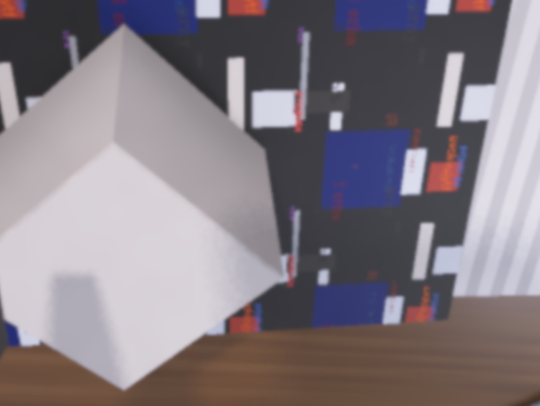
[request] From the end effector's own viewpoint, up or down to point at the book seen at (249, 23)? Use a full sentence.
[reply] The gripper, to aim squarely at the book seen at (249, 23), must move in the image up.
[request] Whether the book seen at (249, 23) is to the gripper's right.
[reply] nope
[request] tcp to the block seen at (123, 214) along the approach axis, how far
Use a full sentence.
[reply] In the gripper's forward direction, the gap from the tips to the block seen at (123, 214) measures 3.8cm.
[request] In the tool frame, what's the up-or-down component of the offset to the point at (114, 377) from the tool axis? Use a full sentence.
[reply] In the tool frame, the up-or-down offset from the tool line to the point at (114, 377) is 4.9cm down.
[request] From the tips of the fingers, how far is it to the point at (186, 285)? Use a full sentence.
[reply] The separation between the fingertips and the point at (186, 285) measures 6.0cm.
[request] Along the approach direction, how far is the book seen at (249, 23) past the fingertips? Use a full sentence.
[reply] Counting only the direction the gripper points, the book seen at (249, 23) is ahead of the jaw tips by 8.3cm.
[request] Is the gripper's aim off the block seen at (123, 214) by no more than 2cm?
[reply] nope
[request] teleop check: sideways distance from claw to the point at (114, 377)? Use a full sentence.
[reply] Seen from the wrist camera, the point at (114, 377) is offset from the fingertips by 5.1cm left.
